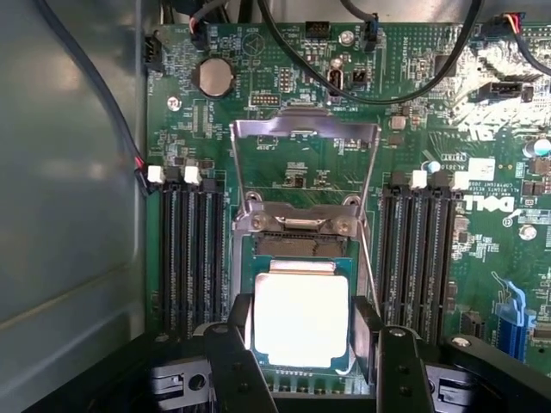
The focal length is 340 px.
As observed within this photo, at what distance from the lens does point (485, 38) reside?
6.89 inches

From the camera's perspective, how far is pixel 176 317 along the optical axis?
20.2 cm

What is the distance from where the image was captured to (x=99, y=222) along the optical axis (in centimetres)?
16.1

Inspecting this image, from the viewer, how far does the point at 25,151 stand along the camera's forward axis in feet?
0.382

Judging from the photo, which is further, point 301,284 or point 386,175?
point 386,175

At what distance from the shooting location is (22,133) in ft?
0.376

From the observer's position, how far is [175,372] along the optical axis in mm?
95

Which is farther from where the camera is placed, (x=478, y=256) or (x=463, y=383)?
(x=478, y=256)

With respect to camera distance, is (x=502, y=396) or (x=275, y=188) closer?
(x=502, y=396)

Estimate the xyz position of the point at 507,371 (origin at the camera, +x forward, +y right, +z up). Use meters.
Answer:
(0.083, 0.058, -0.040)

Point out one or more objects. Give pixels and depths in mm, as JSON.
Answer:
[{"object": "cpu", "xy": [300, 319], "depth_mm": 142}, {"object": "hinged load plate", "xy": [303, 123], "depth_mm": 137}, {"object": "green motherboard", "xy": [430, 112], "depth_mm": 181}, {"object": "socket", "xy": [300, 246], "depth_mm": 188}]

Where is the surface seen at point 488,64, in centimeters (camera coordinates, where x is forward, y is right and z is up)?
(17.6, 11.2, 7.7)

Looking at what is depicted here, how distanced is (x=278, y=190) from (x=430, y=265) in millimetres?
93

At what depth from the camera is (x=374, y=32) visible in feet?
0.538

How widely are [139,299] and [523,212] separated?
0.224 meters

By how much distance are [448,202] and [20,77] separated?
0.639ft

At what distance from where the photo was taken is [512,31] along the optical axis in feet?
0.524

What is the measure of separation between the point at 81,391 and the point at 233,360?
0.035 m
